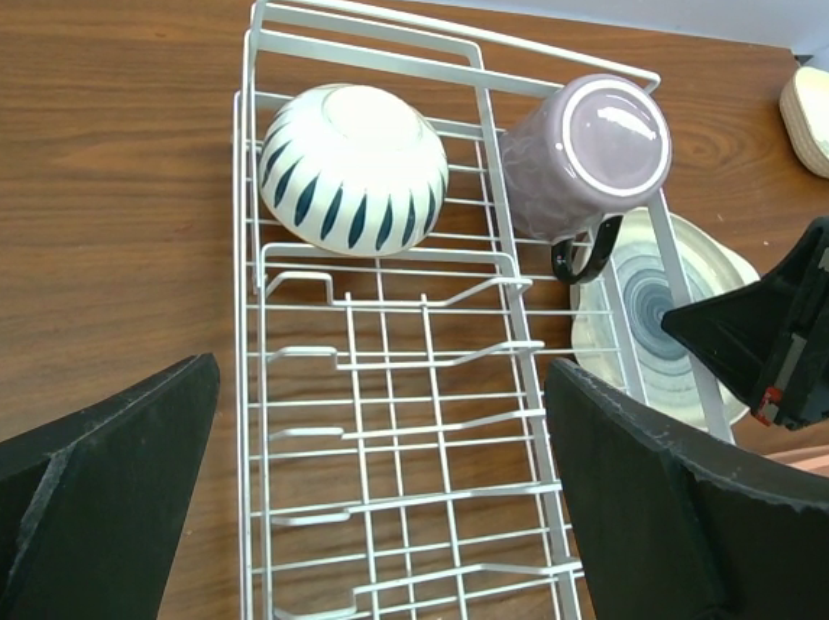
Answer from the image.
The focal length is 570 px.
> To get my fingers lined up with the black handle at [608, 230], which way and how far do I move sideways?
A: 13.2 cm to the right B: 13.2 cm to the left
A
> Does the white bowl at [353, 171] lie left or right of the jaws?
A: left B: right
A
> What side-to-side motion aligns the claw with the cup at [585, 161]?
A: 10.8 cm to the right B: 10.8 cm to the left
A
> fingertips to the cup at [585, 161], forward component along the approach axis only?
A: 11.8 cm B: 18.0 cm C: 5.1 cm D: 7.8 cm
B
> What's the forward offset of the white bowl at [353, 171] from the fingertips along the tool axis?
A: 32.7 cm B: 14.9 cm
B
> How far does the hand have to reach forward to get level with the black handle at [608, 230]?
A: 17.3 cm B: 11.3 cm
A
